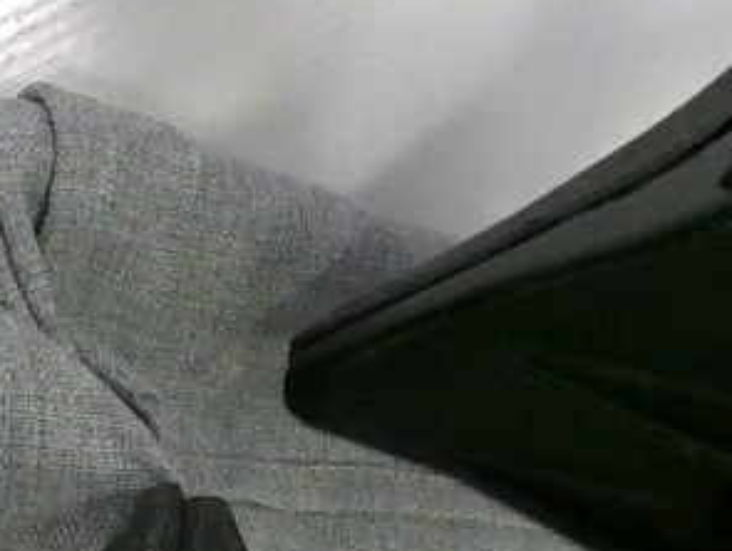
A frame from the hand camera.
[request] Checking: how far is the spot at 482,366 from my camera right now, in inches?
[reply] 5.7
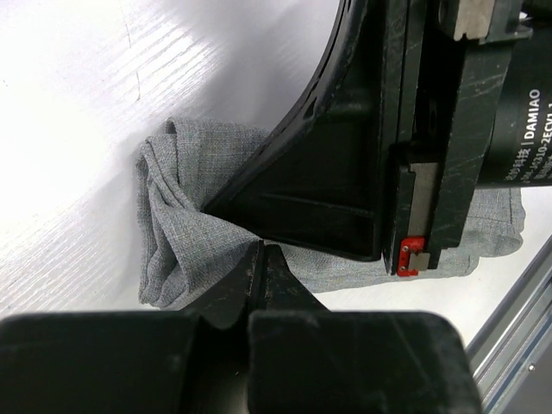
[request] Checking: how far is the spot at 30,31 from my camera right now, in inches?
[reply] 5.1
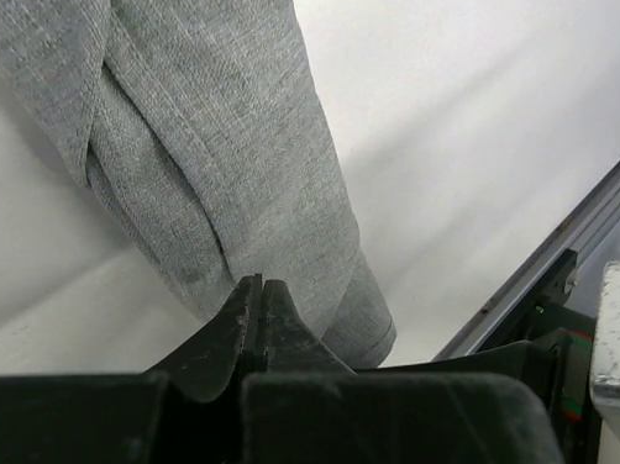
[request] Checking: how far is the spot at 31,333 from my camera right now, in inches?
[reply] 5.9
